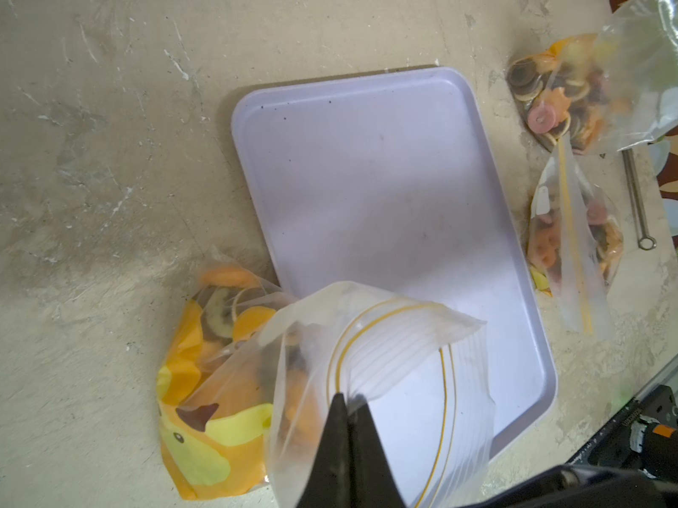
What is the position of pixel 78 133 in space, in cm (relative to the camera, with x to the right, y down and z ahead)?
(-18.4, -8.0, 20.6)

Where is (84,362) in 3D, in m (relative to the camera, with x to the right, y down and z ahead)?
(-0.170, 0.068, 0.198)

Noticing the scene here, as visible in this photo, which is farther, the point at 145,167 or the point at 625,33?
the point at 625,33

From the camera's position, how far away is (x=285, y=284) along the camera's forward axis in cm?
24.2

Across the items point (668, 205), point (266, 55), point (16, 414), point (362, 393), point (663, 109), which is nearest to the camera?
point (362, 393)

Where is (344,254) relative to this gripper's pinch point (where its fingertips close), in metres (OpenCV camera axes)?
(0.002, -0.049, 0.167)

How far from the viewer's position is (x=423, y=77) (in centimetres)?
30.4

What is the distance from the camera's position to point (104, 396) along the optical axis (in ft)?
0.66

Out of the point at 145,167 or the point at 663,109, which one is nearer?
the point at 145,167

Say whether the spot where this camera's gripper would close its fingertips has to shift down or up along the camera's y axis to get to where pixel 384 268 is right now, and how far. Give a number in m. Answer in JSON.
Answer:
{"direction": "up", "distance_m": 0.036}

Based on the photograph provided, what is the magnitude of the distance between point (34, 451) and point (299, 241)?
211mm

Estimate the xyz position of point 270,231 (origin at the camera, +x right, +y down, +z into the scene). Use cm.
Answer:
(-5.7, -1.8, 24.2)

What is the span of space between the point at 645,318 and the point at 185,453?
61.3 centimetres

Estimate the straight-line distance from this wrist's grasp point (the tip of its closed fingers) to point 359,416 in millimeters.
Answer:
15

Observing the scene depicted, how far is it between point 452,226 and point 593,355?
0.28m

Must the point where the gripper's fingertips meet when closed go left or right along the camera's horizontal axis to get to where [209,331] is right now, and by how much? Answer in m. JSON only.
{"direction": "left", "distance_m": 0.081}

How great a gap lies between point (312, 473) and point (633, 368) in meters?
0.56

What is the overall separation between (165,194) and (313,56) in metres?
0.18

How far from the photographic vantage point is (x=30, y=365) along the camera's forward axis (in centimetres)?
18.9

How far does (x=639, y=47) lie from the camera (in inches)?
10.33

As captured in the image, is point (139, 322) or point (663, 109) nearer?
point (139, 322)

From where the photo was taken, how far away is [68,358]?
0.641 feet

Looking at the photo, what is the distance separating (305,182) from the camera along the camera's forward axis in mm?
256

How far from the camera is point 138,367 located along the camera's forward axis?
20.8 cm

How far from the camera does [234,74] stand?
0.804ft

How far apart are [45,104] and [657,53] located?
0.51m

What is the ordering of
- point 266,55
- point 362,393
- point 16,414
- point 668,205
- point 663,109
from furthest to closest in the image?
1. point 668,205
2. point 663,109
3. point 266,55
4. point 16,414
5. point 362,393
